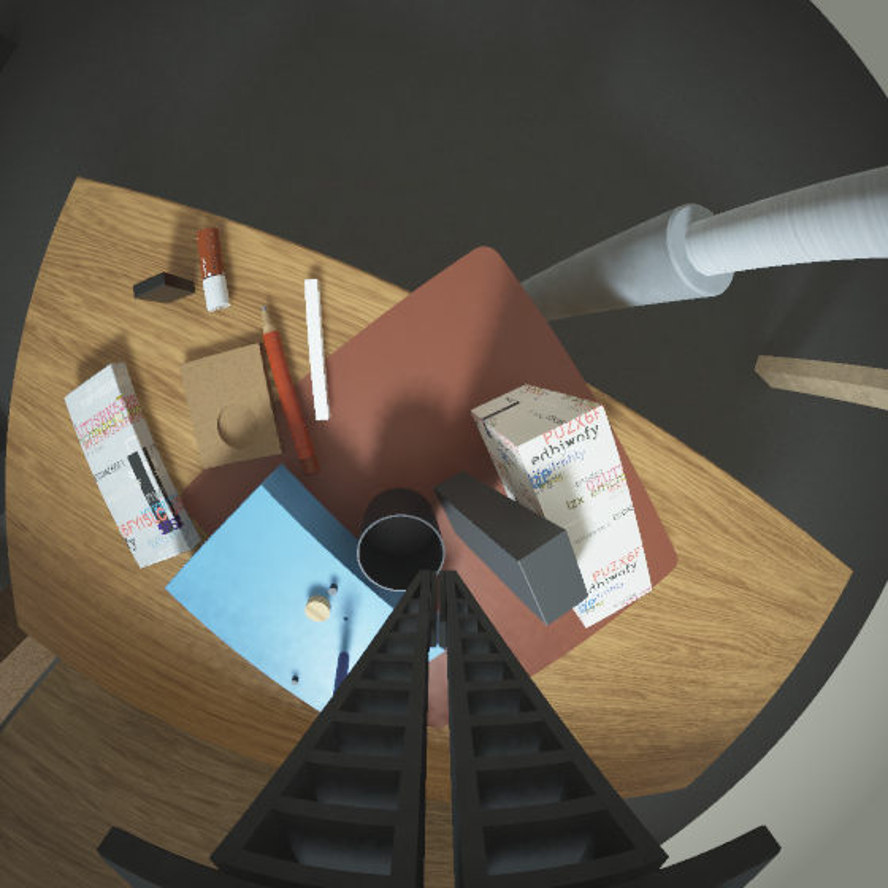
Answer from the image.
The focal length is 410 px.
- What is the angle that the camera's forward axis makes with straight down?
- about 14°
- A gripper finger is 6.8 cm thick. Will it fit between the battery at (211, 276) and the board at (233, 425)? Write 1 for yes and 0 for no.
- 0
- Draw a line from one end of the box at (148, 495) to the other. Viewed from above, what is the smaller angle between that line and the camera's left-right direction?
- about 70°
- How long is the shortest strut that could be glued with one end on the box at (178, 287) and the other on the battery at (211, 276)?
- about 1.3 cm
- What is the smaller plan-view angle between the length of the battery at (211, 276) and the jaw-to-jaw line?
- about 78°
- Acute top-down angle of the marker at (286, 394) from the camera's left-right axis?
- about 76°
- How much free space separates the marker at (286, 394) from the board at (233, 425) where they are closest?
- about 0.4 cm
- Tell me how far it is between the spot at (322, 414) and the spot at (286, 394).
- about 3.2 cm
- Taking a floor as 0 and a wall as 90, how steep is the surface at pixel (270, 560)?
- about 0°
